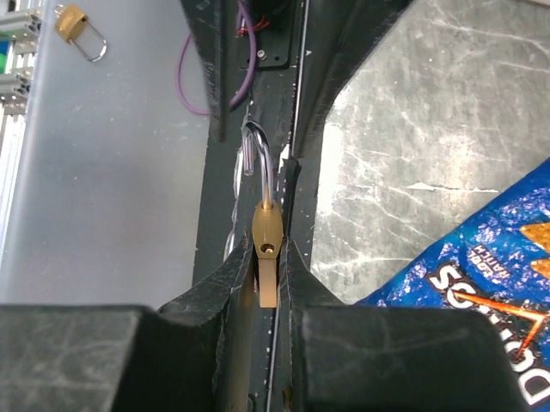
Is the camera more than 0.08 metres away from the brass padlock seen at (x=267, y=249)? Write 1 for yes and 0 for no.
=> 1
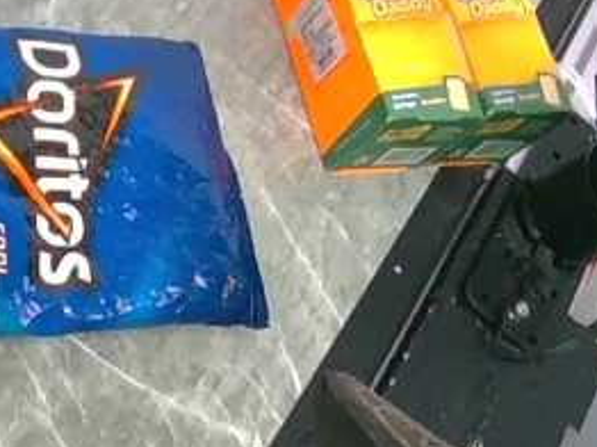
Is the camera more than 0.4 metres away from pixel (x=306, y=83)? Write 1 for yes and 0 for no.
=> 1
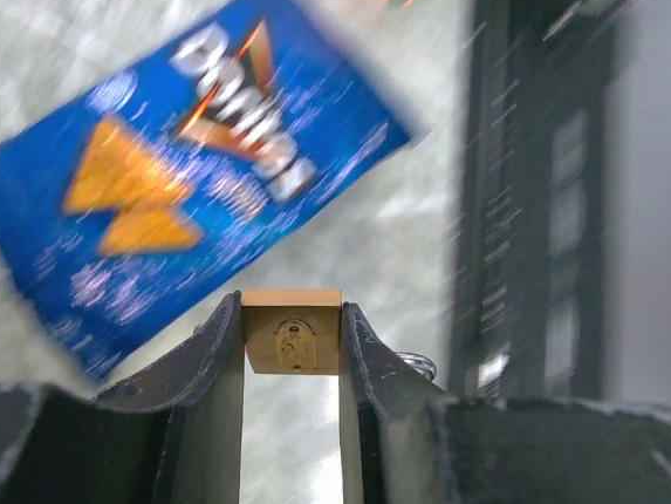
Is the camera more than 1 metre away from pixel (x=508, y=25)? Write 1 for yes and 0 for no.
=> 0
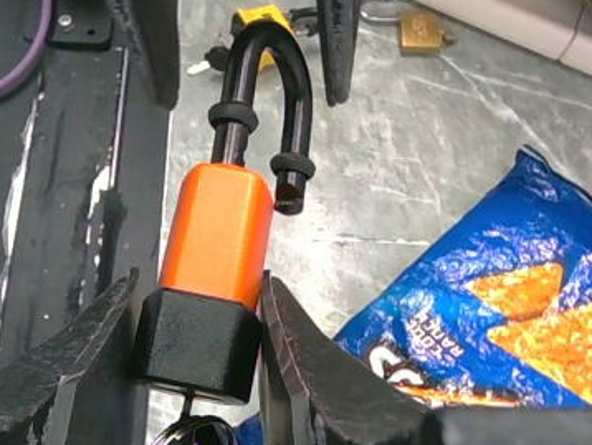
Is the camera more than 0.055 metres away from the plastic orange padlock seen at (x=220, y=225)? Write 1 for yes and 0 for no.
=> 1
